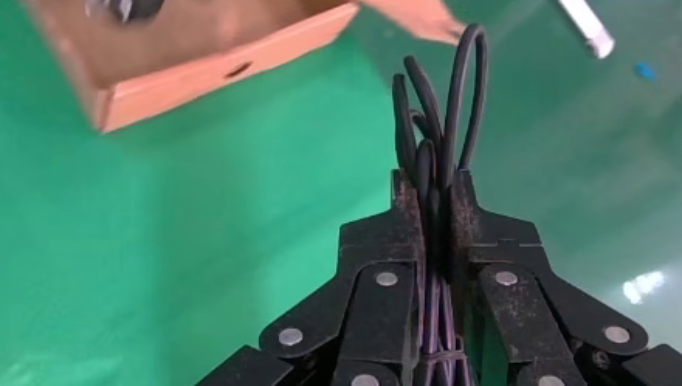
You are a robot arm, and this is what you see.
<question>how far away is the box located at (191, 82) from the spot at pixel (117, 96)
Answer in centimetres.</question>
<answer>5.1cm</answer>
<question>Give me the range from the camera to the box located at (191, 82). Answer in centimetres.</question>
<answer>39.3cm</answer>
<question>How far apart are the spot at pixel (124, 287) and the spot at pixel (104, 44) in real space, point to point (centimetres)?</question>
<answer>15.0cm</answer>
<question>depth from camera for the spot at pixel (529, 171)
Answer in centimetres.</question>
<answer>143.7cm</answer>
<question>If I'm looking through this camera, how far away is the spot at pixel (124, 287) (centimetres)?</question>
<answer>37.0cm</answer>
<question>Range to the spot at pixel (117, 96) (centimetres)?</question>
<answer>35.3cm</answer>
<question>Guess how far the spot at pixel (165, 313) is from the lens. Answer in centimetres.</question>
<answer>37.4cm</answer>
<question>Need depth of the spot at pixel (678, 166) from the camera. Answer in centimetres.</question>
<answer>165.4cm</answer>
